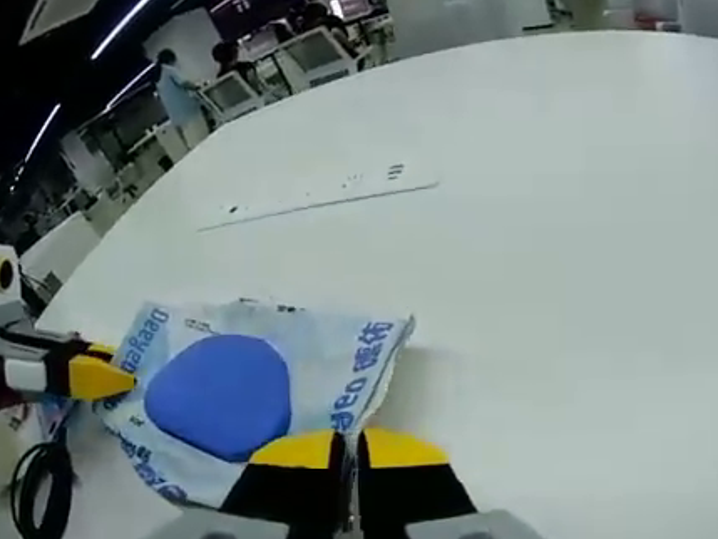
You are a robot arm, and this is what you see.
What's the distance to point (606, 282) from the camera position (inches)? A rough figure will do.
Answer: Around 6 inches.
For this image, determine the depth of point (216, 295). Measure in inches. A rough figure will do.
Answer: Around 11 inches.
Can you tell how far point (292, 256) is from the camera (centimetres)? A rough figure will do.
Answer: Around 27 centimetres.
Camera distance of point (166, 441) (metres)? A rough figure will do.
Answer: Around 0.16 metres.
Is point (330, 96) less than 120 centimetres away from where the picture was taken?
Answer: Yes.
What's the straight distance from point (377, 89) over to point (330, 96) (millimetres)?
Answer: Around 147 millimetres.
